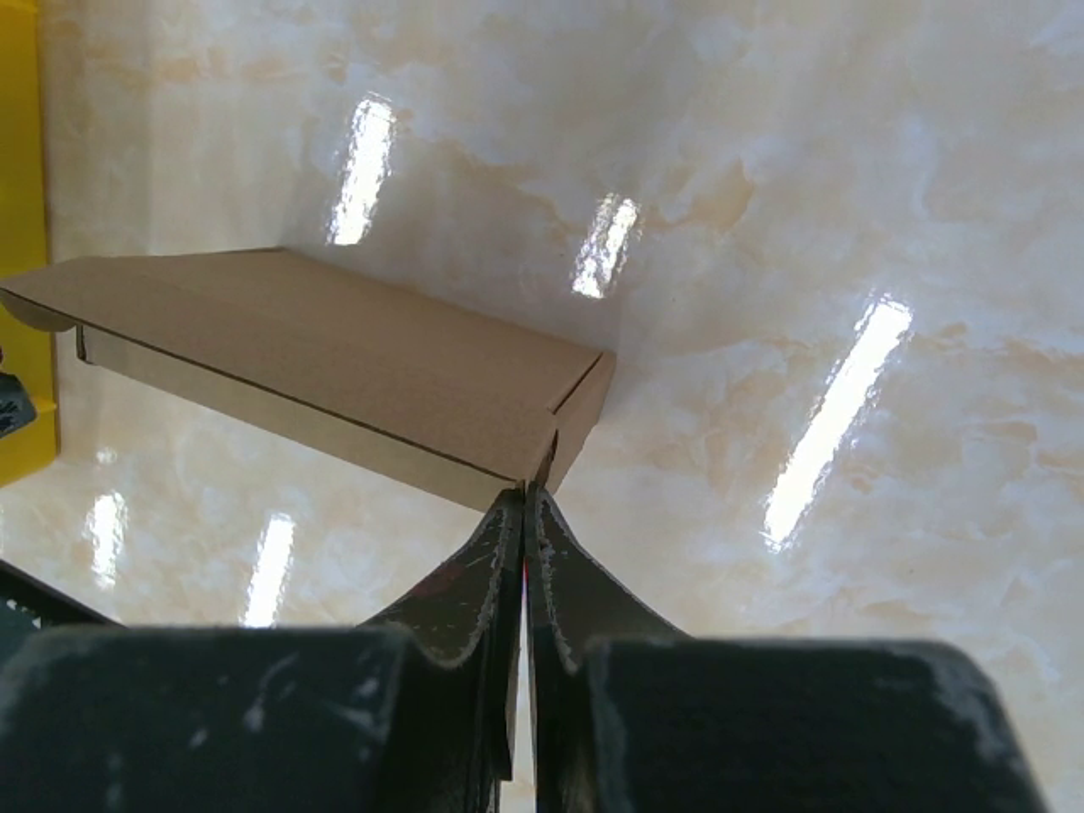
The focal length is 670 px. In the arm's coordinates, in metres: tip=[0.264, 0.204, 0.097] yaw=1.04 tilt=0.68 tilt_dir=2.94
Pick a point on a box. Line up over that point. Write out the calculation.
Box: pixel (458, 402)
Going straight down, the gripper lands at: (583, 425)
Offset right in the picture ≈ -0.013 m
Offset up in the picture ≈ 0.022 m
Picture right, in the arm's axes = (cos(yaw), sin(yaw)) = (cos(1.04), sin(1.04)) = (0.506, 0.862)
Picture up, in the arm's axes = (-sin(yaw), cos(yaw)) = (-0.862, 0.506)
Move = offset right * picture right + offset up * picture up = -0.013 * (0.506, 0.862) + 0.022 * (-0.862, 0.506) = (-0.026, 0.000) m
Goal = tip + move = (0.264, 0.204) + (-0.026, 0.000) = (0.238, 0.204) m
Length of the move = sqrt((-0.026)^2 + 0.000^2) = 0.026 m
Lined up before moving (within 0.02 m)? 0.026 >= 0.02, so no
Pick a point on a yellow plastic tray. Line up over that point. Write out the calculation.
Yellow plastic tray: pixel (27, 449)
Going straight down, the gripper lands at: (583, 425)
Offset right in the picture ≈ -0.238 m
Offset up in the picture ≈ -0.029 m
Picture right, in the arm's axes = (cos(yaw), sin(yaw)) = (cos(1.04), sin(1.04)) = (0.506, 0.862)
Picture up, in the arm's axes = (-sin(yaw), cos(yaw)) = (-0.862, 0.506)
Move = offset right * picture right + offset up * picture up = -0.238 * (0.506, 0.862) + (-0.029) * (-0.862, 0.506) = (-0.095, -0.220) m
Goal = tip + move = (0.264, 0.204) + (-0.095, -0.220) = (0.169, -0.016) m
Length of the move = sqrt((-0.095)^2 + (-0.220)^2) = 0.240 m
Lined up before moving (within 0.02 m)? 0.240 >= 0.02, so no
